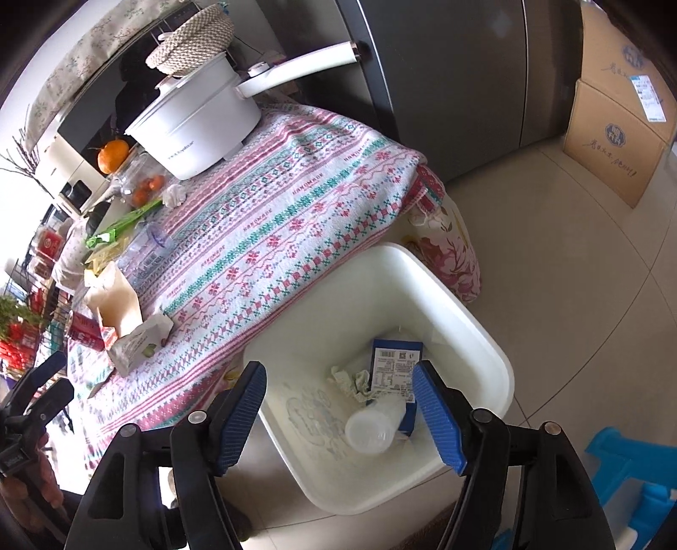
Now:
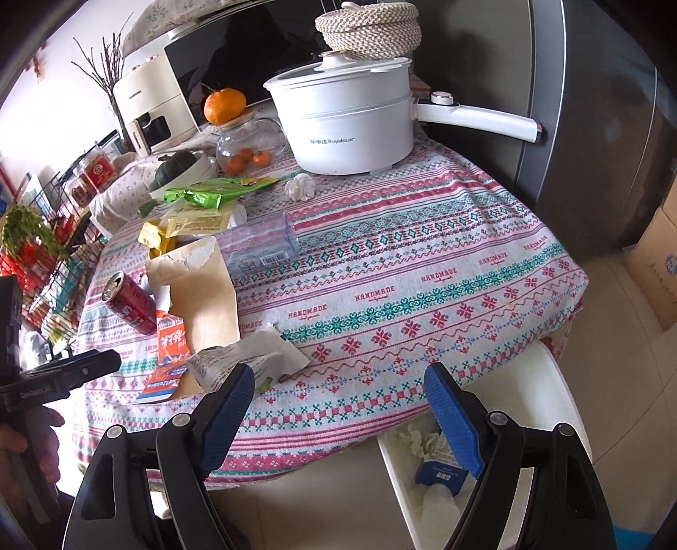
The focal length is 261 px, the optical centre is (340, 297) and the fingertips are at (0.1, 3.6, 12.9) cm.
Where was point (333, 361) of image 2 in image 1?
[188, 319]
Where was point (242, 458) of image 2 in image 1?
[154, 413]
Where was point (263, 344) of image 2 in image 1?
[148, 323]
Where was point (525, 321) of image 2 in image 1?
[326, 227]
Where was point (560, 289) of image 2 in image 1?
[374, 180]
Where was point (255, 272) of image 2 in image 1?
[148, 275]
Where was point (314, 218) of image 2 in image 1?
[184, 216]
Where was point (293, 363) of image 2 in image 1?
[164, 329]
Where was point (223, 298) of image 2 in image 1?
[131, 302]
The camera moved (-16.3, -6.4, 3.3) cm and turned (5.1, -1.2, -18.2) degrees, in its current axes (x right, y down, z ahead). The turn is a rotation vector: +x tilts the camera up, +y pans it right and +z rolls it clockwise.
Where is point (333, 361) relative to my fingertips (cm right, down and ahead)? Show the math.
In image 1: (188, 319)
Lens distortion: too large to triangulate
Depth ≈ 22.8 cm
Right of the camera = (x - centre x) · depth / focal length = (333 - 340) · 22.8 / 261 = -0.6 cm
Down from the camera = (y - centre y) · depth / focal length = (361 - 297) · 22.8 / 261 = 5.6 cm
Offset = (right, down, depth) - fingertips = (-0.6, 5.6, 22.8) - (0.1, 3.6, 12.9) = (-0.7, 2.0, 9.9) cm
If I closed now, would that point be between the fingertips? no
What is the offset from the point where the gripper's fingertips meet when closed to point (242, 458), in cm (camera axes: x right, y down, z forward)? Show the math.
In image 1: (154, 413)
Lens distortion: too large to triangulate
Depth ≈ 19.2 cm
Right of the camera ≈ -8.9 cm
Down from the camera ≈ 14.6 cm
Offset = (right, down, depth) - fingertips = (-8.9, 14.6, 19.2) - (0.1, 3.6, 12.9) = (-9.0, 11.0, 6.3) cm
If I closed now, would that point be between the fingertips? no
